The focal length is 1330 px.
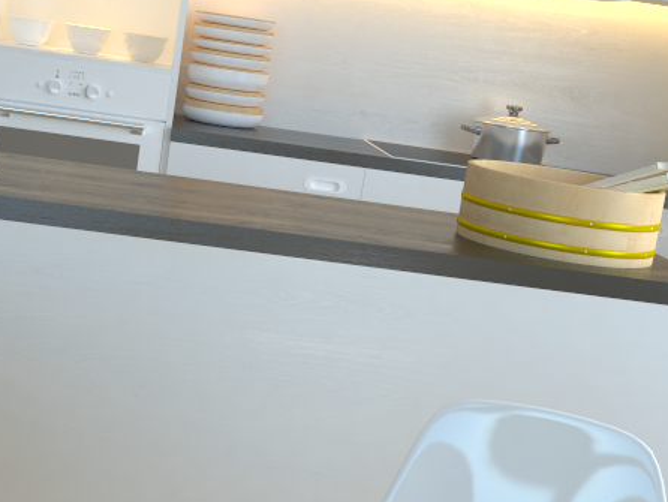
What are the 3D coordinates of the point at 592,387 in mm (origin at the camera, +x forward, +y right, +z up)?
(2343, 452, -239)

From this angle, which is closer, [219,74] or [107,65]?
[107,65]

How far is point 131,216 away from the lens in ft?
7.18

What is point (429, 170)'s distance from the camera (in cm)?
408

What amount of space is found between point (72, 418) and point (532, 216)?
0.88 m

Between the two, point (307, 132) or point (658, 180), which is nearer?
point (658, 180)

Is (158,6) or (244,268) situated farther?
(158,6)

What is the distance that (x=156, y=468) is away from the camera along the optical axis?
7.44 ft

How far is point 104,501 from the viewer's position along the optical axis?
2.27m

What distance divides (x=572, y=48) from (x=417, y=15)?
0.56 metres

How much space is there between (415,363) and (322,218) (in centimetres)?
35

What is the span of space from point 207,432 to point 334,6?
8.38 ft

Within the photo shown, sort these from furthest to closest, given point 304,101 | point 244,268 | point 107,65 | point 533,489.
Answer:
point 304,101 > point 107,65 > point 244,268 > point 533,489

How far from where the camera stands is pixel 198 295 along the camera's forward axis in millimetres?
2225

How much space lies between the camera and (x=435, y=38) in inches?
181

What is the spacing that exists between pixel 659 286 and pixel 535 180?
0.28 metres

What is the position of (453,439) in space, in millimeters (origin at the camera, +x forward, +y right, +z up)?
(1540, 137, -218)

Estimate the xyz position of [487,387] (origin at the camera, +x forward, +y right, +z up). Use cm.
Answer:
(232, 27, -24)

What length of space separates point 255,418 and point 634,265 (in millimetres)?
749

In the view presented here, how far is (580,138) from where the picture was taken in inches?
186

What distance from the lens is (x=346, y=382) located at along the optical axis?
2.29m

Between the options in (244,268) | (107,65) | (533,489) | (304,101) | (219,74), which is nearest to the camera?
(533,489)

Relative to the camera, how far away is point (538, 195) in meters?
2.39
